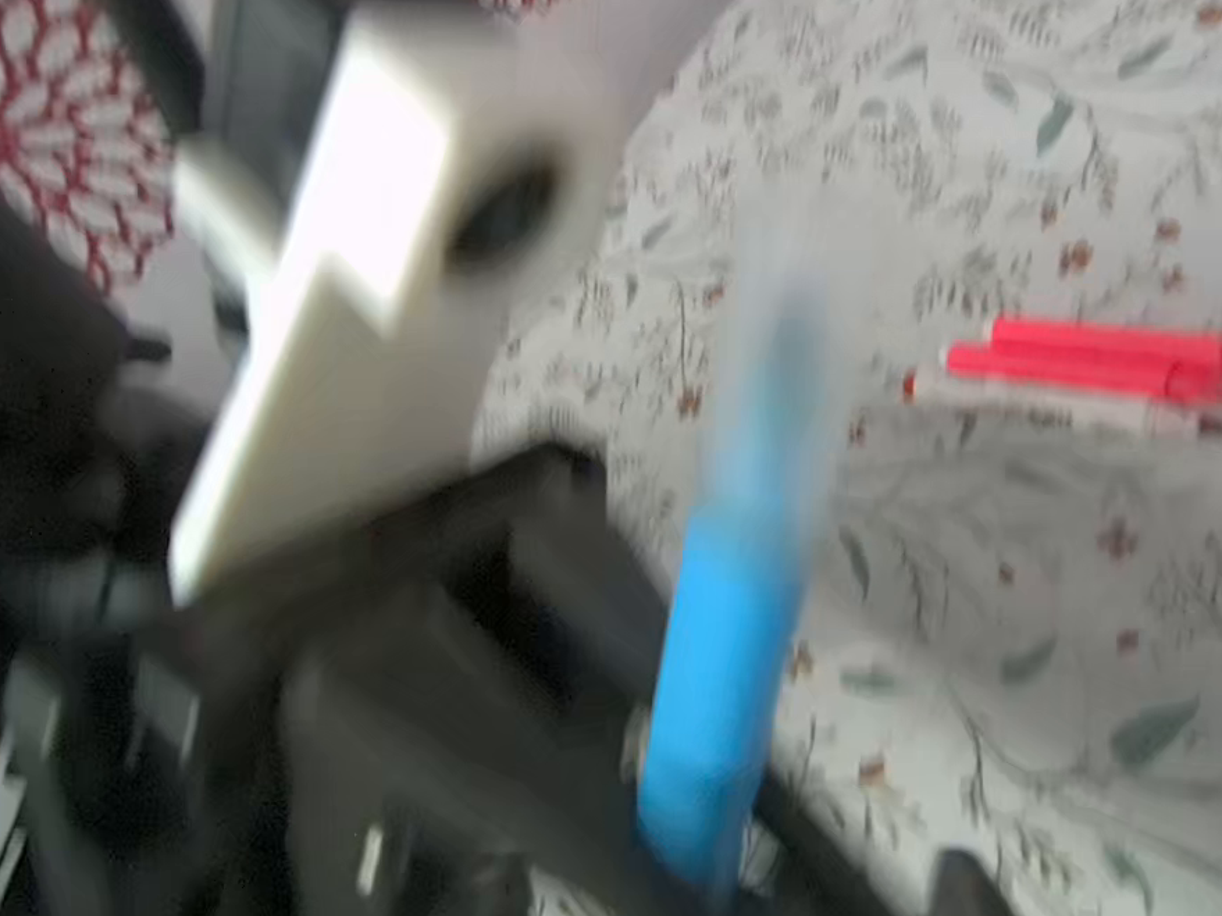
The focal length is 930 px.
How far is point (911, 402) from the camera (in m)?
0.427
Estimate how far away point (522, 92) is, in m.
0.106
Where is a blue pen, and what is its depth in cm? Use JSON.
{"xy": [770, 460], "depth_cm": 9.5}
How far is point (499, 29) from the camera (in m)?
0.116
